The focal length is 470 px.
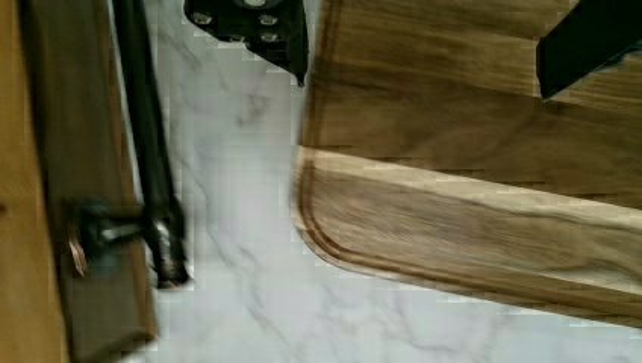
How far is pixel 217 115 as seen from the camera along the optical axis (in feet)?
1.286

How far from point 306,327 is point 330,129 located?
0.161 meters

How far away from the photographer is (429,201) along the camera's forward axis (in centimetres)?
36.8

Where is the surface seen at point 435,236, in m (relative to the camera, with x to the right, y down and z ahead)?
(0.084, 0.047, 0.367)

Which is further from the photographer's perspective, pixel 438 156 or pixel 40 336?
pixel 438 156

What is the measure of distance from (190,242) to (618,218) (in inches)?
13.38

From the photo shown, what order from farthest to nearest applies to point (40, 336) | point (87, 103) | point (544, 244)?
point (544, 244) > point (87, 103) > point (40, 336)

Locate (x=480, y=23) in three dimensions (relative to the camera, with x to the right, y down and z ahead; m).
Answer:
(0.124, -0.125, 0.380)

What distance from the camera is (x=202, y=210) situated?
0.386m

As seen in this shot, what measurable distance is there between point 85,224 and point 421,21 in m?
0.289

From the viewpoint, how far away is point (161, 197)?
0.305 metres

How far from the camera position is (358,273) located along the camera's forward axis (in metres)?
0.368

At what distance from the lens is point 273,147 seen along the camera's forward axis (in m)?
0.389

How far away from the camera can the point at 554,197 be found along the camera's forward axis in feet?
1.201

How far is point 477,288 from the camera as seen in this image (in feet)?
1.200

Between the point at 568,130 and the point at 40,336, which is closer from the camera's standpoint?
the point at 40,336

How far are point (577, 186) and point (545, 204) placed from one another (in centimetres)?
2.9

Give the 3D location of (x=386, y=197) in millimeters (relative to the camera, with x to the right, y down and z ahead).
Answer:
(47, 16, 369)

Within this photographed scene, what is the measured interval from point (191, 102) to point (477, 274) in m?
0.272

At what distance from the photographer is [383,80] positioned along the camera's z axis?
1.238ft

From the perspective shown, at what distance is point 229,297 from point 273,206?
0.082 m

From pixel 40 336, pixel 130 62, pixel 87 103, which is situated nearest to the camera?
pixel 40 336

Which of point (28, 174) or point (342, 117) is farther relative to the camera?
point (342, 117)
